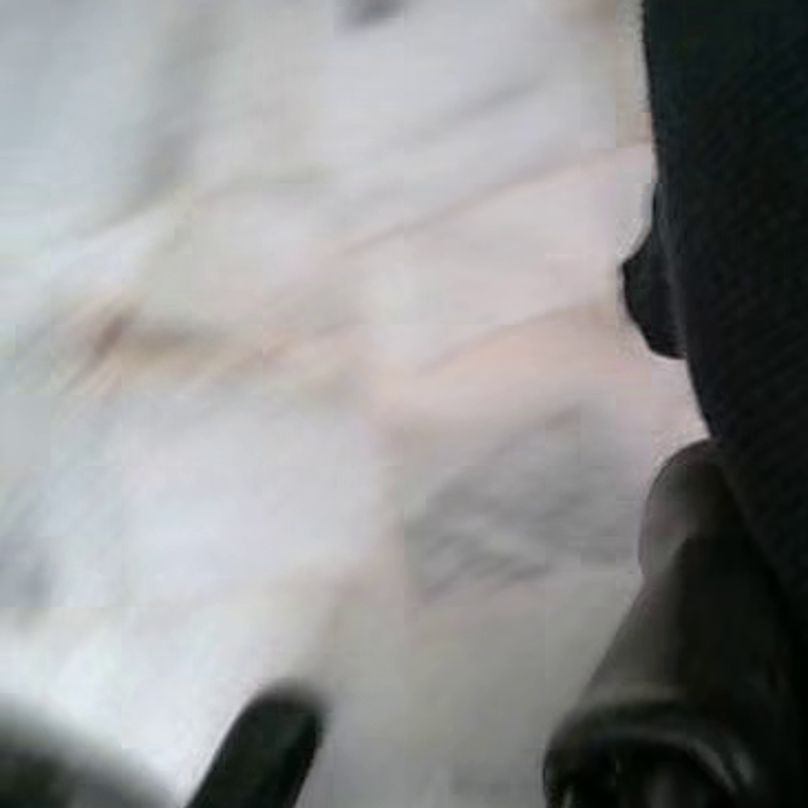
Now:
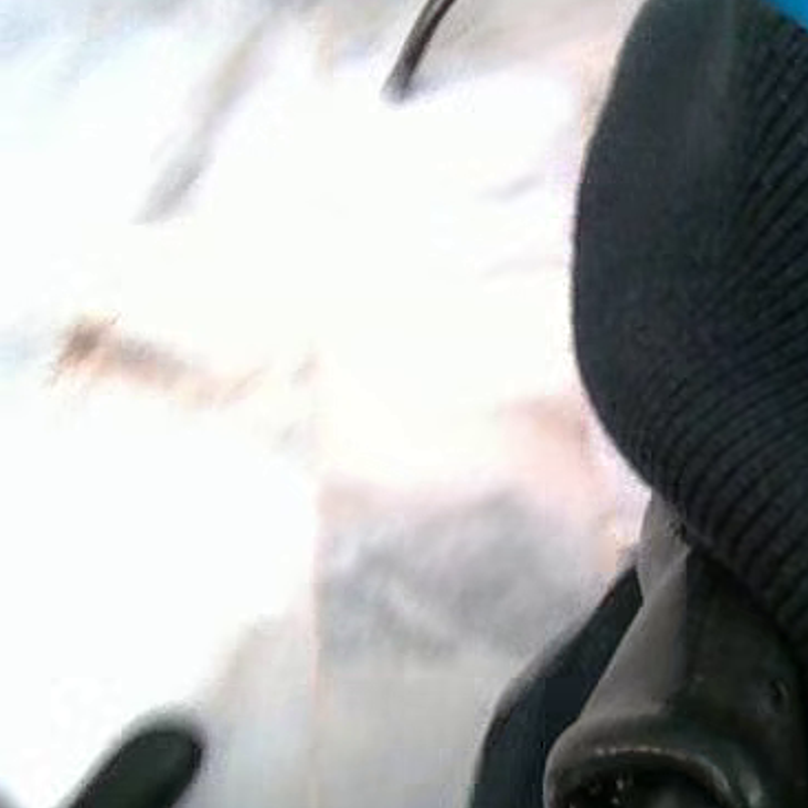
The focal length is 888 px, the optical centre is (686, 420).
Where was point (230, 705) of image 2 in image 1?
[336, 669]
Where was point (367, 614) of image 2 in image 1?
[452, 553]
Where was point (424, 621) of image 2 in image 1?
[511, 550]
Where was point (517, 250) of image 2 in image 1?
[528, 156]
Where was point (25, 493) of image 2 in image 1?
[88, 495]
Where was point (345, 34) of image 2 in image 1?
out of view
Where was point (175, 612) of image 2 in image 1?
[260, 585]
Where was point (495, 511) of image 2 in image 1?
[560, 427]
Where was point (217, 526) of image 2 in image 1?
[283, 493]
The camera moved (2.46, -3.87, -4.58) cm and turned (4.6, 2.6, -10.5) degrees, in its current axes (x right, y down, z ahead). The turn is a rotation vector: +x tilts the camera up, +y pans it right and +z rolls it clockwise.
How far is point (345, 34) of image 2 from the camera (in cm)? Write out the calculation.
Match in image 1: out of view, so can't triangulate
Estimated depth ≈ 100.2 cm
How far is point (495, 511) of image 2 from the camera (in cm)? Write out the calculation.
Match in image 1: (560, 427)
Lens distortion: small
Corrected for the turn = (560, 427) rotated by (-4.6, -2.6, 10.5) degrees = (513, 471)
Parallax in y = 471 - 511 = -40 px
Pixels from centre = 471 - 420 = 51 px
Depth = (focal length * move down - pixels from centre * move ahead) / parallax = (888 * (-3.87) - 51 * (-4.58)) / (-40) = (-3436.56 - (-233.58)) / (-40) = -3202.98 / (-40) = 80.1 cm
